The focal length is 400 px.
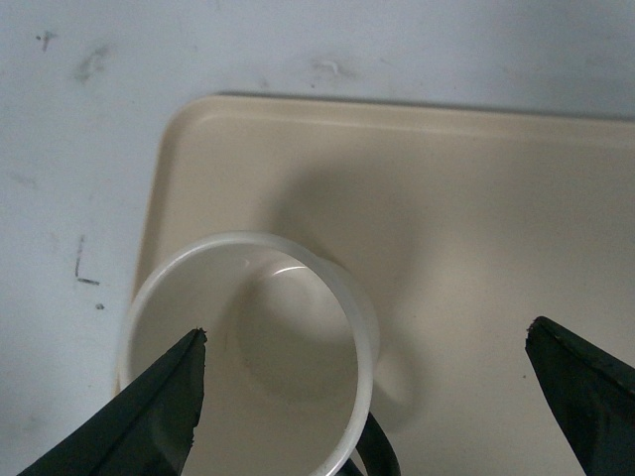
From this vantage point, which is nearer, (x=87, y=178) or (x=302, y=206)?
(x=302, y=206)

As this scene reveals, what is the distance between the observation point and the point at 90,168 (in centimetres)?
26.4

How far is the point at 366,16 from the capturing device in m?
0.235

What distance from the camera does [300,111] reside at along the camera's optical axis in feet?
0.760

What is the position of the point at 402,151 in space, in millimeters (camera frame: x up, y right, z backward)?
(51, 47, -219)

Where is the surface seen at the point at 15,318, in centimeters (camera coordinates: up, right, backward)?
(-5.1, -20.5, -26.4)

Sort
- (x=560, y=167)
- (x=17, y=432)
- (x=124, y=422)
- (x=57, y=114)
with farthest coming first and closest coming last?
(x=57, y=114) > (x=17, y=432) > (x=560, y=167) > (x=124, y=422)

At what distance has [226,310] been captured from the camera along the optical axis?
227 mm

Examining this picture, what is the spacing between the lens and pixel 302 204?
0.228m

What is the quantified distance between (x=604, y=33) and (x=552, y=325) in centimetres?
19.7

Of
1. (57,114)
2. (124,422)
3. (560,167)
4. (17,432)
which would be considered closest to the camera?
(124,422)

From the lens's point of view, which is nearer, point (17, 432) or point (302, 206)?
point (302, 206)

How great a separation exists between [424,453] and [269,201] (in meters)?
0.158

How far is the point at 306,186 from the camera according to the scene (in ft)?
0.751

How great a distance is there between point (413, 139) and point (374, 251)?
6.6cm

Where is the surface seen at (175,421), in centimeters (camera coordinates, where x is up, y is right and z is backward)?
(-3.8, -3.0, -8.3)

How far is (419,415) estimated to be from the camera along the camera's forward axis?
201mm

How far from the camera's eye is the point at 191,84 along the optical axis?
0.836ft

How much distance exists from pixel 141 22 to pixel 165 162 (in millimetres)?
108

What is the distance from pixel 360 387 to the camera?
13.2 cm

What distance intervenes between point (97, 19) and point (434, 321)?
30.4cm

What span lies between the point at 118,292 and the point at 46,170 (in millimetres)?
106

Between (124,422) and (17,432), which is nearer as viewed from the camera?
(124,422)
